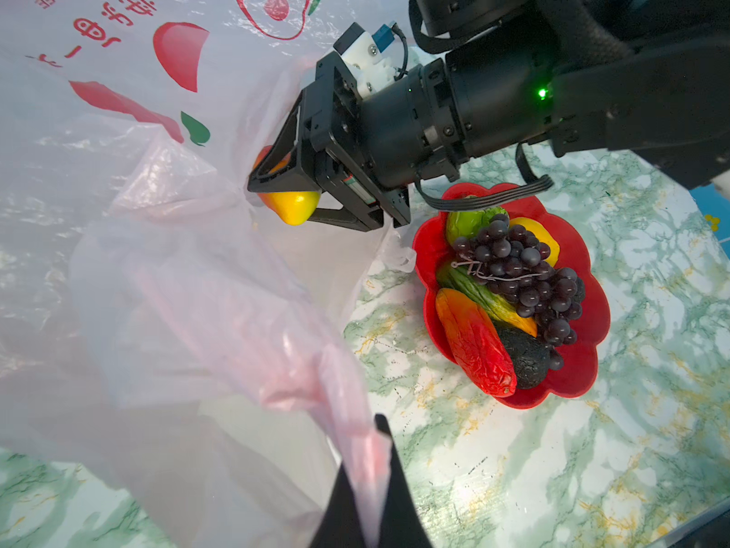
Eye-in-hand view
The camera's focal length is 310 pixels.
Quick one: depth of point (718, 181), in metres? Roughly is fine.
0.14 metres
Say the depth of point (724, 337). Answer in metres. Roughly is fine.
0.47 metres
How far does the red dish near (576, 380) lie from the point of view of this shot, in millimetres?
338 millimetres
